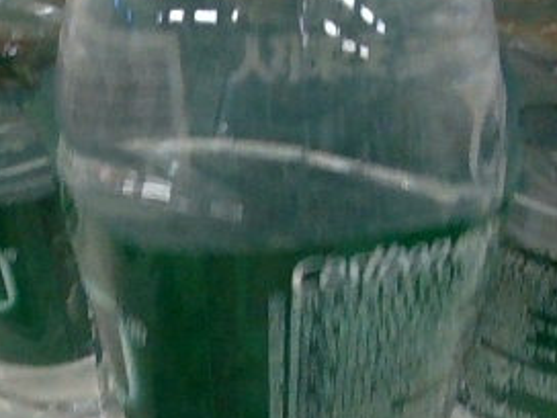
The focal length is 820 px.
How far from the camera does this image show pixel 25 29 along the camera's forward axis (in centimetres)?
16.1

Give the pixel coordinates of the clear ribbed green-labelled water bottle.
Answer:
(281, 271)

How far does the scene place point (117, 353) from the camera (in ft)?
0.343

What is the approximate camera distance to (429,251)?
0.301 ft

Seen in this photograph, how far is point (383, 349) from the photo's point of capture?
0.322 ft

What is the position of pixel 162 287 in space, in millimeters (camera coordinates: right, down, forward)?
(-13, 9, 90)

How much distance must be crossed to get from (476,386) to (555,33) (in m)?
0.081

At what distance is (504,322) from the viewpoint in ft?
0.568

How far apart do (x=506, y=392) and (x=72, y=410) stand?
4.50 inches

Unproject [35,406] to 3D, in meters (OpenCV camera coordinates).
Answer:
(-0.068, 0.056, 0.221)

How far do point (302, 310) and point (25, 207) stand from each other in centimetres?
10.1

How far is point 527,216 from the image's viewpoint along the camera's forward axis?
0.519ft

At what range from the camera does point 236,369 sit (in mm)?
96

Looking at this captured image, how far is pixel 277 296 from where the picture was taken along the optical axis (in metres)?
0.089
